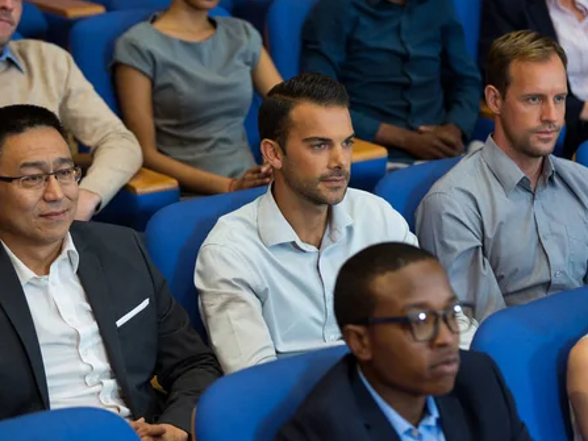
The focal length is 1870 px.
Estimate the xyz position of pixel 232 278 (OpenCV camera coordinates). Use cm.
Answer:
(-11, 11, 344)

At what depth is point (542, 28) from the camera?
5608mm

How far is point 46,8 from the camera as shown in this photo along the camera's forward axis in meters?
5.66

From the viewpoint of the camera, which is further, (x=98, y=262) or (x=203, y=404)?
(x=98, y=262)

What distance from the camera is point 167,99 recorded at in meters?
5.02

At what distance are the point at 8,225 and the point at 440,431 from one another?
101 cm

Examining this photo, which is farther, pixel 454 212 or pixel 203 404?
pixel 454 212

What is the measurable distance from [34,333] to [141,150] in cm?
155

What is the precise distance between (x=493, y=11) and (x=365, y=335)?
10.7 feet

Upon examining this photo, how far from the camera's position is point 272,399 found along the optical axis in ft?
8.46

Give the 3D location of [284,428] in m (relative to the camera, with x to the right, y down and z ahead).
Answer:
(-0.01, 0.28, 2.48)

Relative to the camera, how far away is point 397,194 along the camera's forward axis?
3.95 m

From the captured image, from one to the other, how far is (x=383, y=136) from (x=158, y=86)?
722 millimetres

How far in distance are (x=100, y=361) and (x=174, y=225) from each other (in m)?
0.39

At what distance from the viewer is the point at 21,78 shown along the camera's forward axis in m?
4.60

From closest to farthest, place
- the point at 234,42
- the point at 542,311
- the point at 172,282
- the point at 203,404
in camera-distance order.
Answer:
the point at 203,404 < the point at 542,311 < the point at 172,282 < the point at 234,42

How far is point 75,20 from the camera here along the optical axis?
551 cm

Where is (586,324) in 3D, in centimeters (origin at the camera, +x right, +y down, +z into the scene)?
(49, 17, 312)

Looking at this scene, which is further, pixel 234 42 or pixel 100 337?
pixel 234 42

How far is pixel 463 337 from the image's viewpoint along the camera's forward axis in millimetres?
3566

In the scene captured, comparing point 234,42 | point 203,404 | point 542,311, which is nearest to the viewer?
point 203,404

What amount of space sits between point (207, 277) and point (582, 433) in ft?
2.70

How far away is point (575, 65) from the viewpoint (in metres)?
5.72
